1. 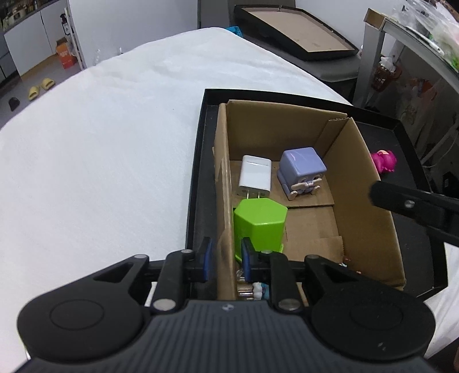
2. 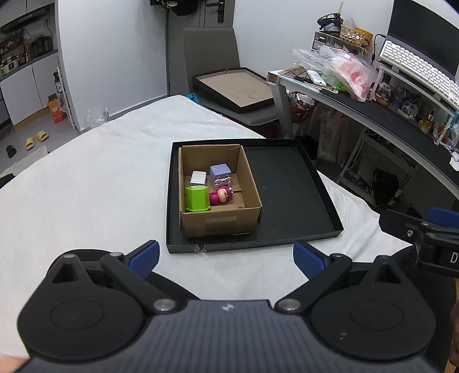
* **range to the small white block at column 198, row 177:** 51.6 cm
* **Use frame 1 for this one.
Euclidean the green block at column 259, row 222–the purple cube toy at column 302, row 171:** 8.3 cm
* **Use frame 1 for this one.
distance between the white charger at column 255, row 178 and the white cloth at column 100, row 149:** 23.6 cm
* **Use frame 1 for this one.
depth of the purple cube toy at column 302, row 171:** 21.5 cm
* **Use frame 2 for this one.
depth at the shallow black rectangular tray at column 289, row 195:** 53.9 cm
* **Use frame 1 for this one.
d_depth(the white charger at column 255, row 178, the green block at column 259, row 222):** 6.4 cm
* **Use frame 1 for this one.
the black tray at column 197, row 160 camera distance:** 26.2 cm
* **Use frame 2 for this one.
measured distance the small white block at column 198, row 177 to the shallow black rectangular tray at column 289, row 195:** 23.8 cm
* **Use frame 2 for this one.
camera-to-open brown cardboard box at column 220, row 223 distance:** 40.0 cm
